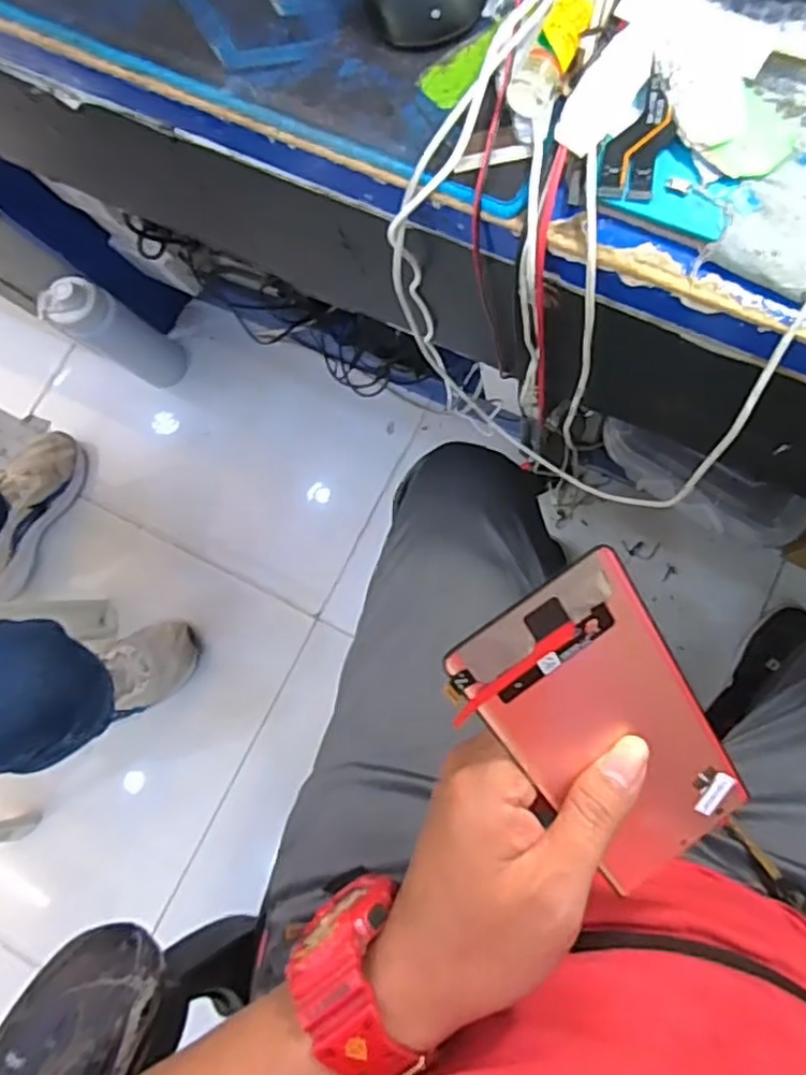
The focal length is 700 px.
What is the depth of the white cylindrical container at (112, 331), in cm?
105.8
